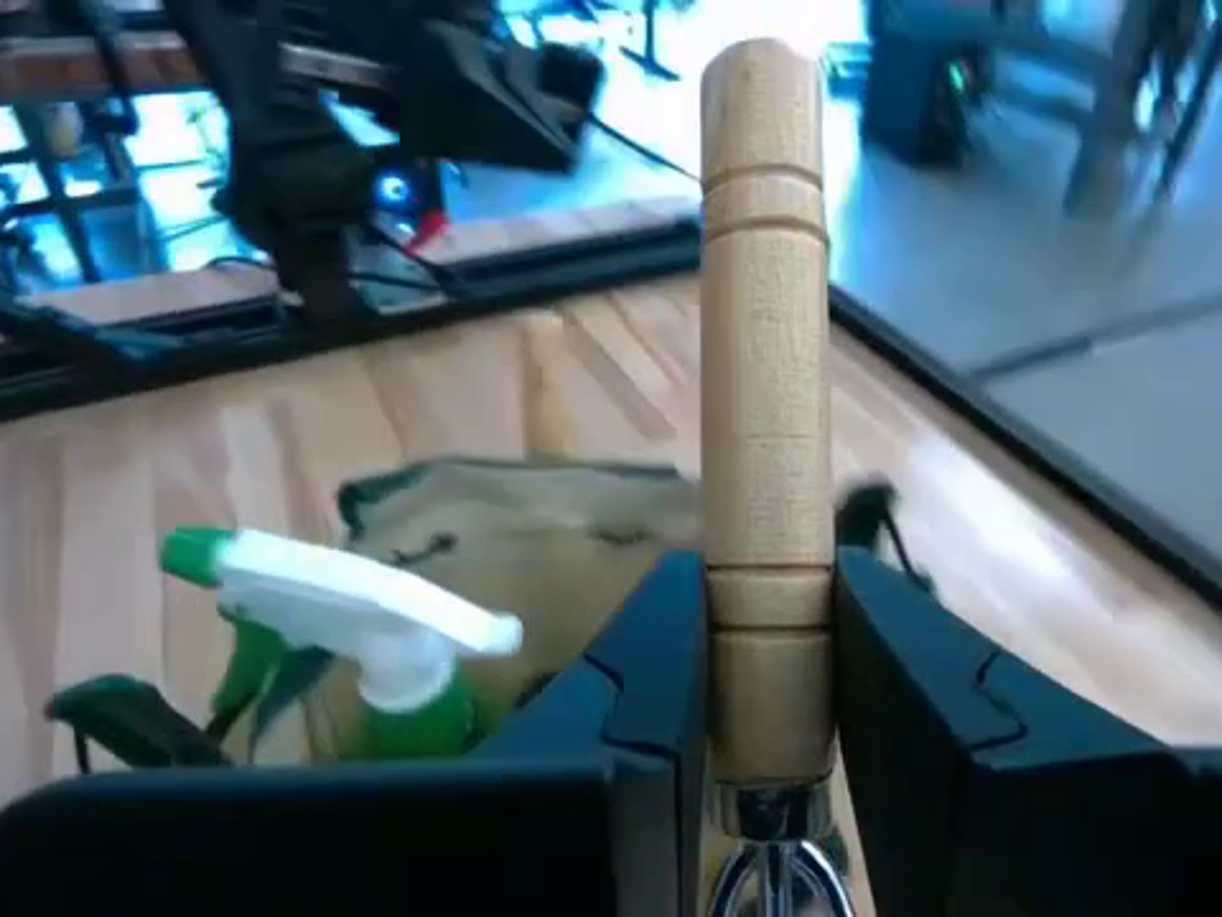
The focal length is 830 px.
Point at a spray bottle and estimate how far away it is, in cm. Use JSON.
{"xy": [329, 599], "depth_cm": 21.7}
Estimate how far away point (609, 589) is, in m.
0.30
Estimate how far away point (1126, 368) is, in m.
2.23
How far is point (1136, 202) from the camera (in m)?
3.17
